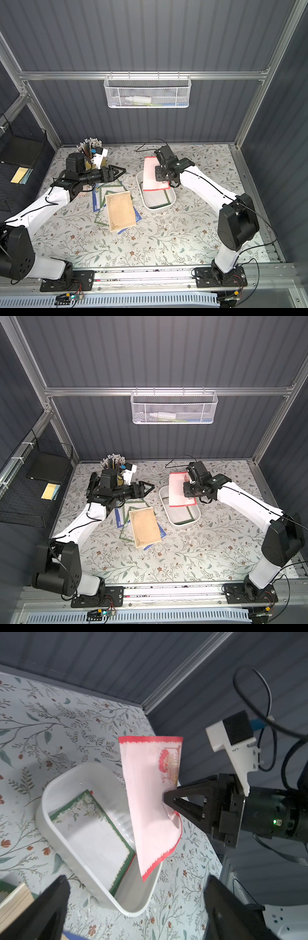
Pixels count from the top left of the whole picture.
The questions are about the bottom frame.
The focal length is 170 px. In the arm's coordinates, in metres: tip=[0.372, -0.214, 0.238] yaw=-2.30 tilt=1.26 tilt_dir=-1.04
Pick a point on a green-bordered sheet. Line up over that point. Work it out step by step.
Green-bordered sheet: at (98, 837)
Spot straight below the gripper: (17, 910)
Gap right in the picture ≈ 0.100 m
Gap up in the picture ≈ 0.116 m
Picture right, in the arm's axes = (cos(yaw), sin(yaw)) = (cos(-2.30), sin(-2.30)) = (-0.666, -0.746)
Picture up, in the arm's axes = (-sin(yaw), cos(yaw)) = (0.746, -0.666)
Move = gap right × picture right + gap up × picture up = 0.100 × (-0.666, -0.746) + 0.116 × (0.746, -0.666) = (0.020, -0.152) m
Goal = tip + move = (0.372, -0.214) + (0.020, -0.152) = (0.392, -0.366) m
Length of the move = √(0.020² + (-0.152)²) = 0.153 m
Lined up before moving (within 0.02 m)? 0.153 ≥ 0.02, so no
